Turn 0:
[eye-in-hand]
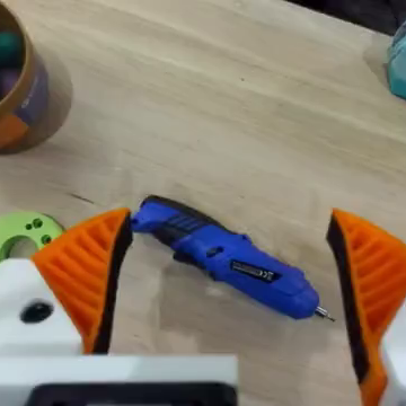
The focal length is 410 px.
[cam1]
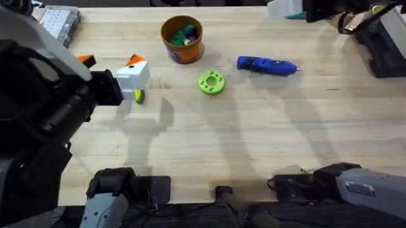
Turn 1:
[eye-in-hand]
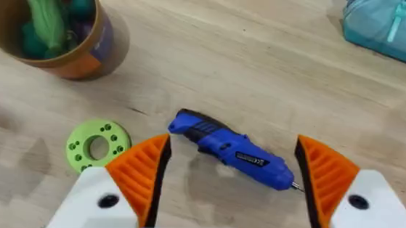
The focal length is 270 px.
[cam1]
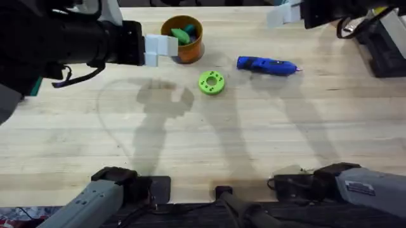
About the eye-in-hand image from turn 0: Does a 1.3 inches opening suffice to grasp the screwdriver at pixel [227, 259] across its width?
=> No.
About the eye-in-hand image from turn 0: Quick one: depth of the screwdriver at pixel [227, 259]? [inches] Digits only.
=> 15.6
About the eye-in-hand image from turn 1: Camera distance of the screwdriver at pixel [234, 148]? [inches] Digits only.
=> 15.2
